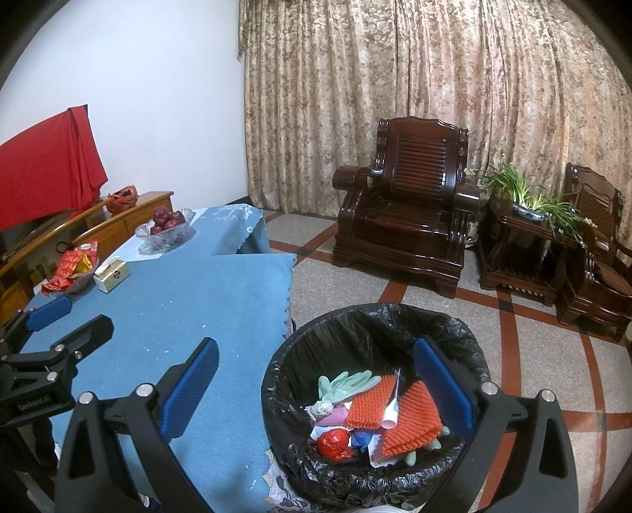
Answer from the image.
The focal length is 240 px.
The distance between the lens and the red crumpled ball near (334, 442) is 12 in.
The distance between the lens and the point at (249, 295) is 22 in.
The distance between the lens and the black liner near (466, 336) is 13 in.
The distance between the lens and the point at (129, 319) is 18 in.
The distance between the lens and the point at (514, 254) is 55 in.
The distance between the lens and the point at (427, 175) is 62 in.
